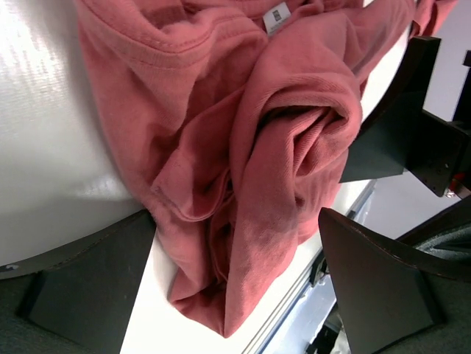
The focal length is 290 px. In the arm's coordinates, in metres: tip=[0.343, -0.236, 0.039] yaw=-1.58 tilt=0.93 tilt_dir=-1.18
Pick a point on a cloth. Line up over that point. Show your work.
Cloth: at (231, 125)
Spot straight below the gripper: (229, 223)
Error right in the picture ~ 0.013 m
Error up in the picture ~ 0.046 m
Picture right, in the arm's axes = (cos(yaw), sin(yaw)) = (cos(-1.58), sin(-1.58)) = (-0.009, -1.000)
Picture up, in the arm's axes = (-sin(yaw), cos(yaw)) = (1.000, -0.009)
Move = error right * picture right + error up * picture up = 0.013 * (-0.009, -1.000) + 0.046 * (1.000, -0.009) = (0.046, -0.013) m
New position = tip + move = (0.343, -0.236) + (0.046, -0.013) = (0.389, -0.249) m
Distance to move = sqrt(0.046**2 + (-0.013)**2) = 0.048 m
Lined up to begin with (within 0.02 m)? 0.048 >= 0.02, so no
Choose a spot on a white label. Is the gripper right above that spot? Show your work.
White label: at (274, 18)
Spot straight below the gripper: (229, 223)
Error right in the picture ~ 0.064 m
Error up in the picture ~ 0.090 m
Picture right, in the arm's axes = (cos(yaw), sin(yaw)) = (cos(-1.58), sin(-1.58)) = (-0.009, -1.000)
Picture up, in the arm's axes = (-sin(yaw), cos(yaw)) = (1.000, -0.009)
Move = error right * picture right + error up * picture up = 0.064 * (-0.009, -1.000) + 0.090 * (1.000, -0.009) = (0.089, -0.065) m
New position = tip + move = (0.343, -0.236) + (0.089, -0.065) = (0.432, -0.301) m
Distance to move = sqrt(0.089**2 + (-0.065)**2) = 0.110 m
Lined up (within 0.02 m)? 0.110 >= 0.02, so no
